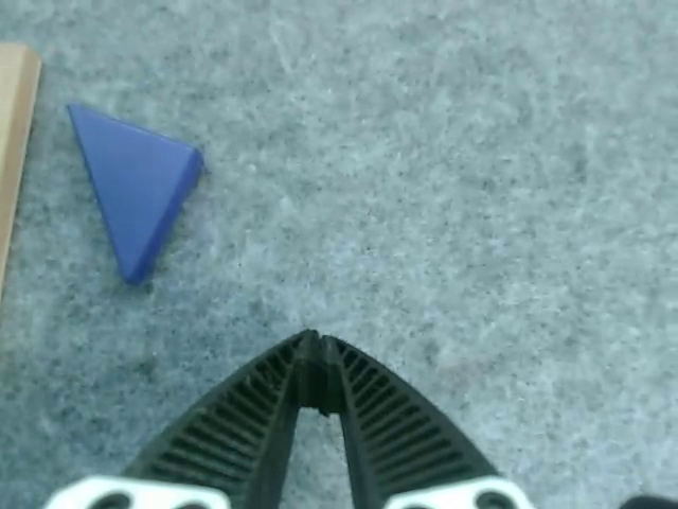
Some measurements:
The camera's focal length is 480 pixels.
Could you tell me how far apart the surface at (131, 124) and the dark blue triangle @ (132, 186) really are in centimetres? No need to be exact. Write numbers in words.
=> Three centimetres
What is the distance between the camera and the dark blue triangle @ (132, 186) in centimetres? No need to be exact. Write numbers in words.
=> Fifteen centimetres
Order the surface at (131, 124) and the surface at (228, 436) by distance to the camera: which is closest?
=> The surface at (228, 436)
In the actual world, the surface at (228, 436) is how far from the surface at (78, 457) in centimetres? No need to be exact. Write numbers in words.
=> Eight centimetres
For this image, determine the depth of the surface at (78, 457). [centimetres] No need to be exact. Write numbers in words.
=> Fourteen centimetres
